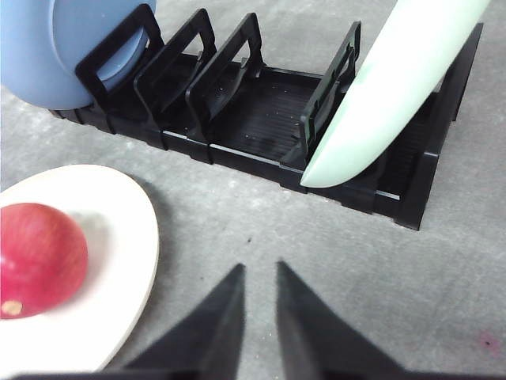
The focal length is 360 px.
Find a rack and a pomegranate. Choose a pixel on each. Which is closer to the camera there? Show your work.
Rack: pixel (254, 118), depth ≈ 33.5 cm
Pomegranate: pixel (44, 251), depth ≈ 22.9 cm
Depths: 22.9 < 33.5
Closer: pomegranate
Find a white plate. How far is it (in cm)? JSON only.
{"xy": [76, 336], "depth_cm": 25.7}
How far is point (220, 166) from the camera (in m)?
0.319
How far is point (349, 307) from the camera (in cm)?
22.8
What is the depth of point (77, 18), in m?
0.295
